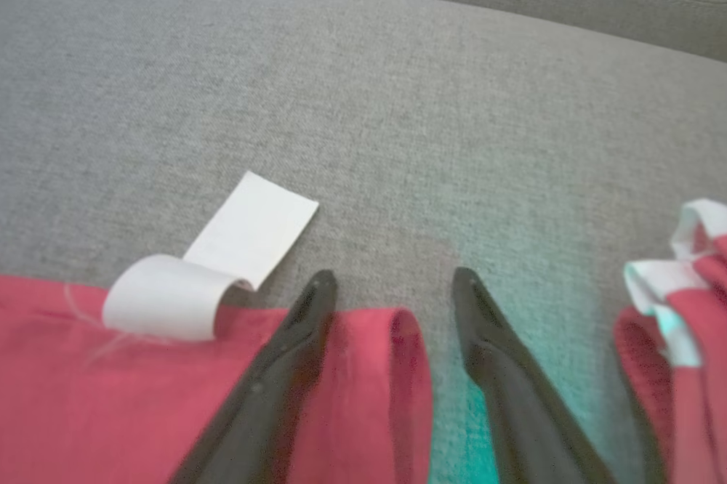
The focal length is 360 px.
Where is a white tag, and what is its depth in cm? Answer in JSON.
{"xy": [166, 292], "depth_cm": 8.1}
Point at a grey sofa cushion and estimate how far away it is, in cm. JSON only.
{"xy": [499, 139], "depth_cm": 12.9}
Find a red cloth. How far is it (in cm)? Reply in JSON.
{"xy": [65, 401], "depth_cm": 8.0}
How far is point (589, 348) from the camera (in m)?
0.10
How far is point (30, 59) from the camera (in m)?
0.13
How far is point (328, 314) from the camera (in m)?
0.09
